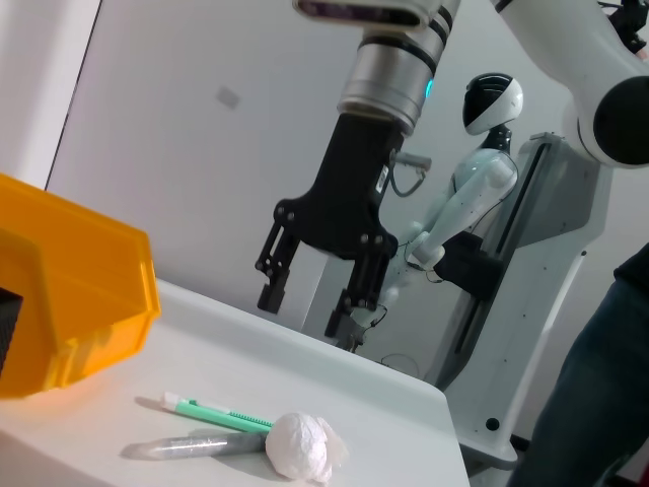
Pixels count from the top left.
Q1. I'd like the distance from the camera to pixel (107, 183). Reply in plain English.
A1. The camera is 85.1 cm from pixel (107, 183).

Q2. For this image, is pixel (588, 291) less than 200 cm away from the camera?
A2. Nope.

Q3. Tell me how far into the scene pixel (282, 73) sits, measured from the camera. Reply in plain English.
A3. Looks like 81.8 cm.

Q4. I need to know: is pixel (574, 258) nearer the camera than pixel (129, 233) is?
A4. Nope.

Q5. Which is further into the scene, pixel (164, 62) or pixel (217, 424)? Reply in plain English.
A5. Pixel (164, 62) is farther.

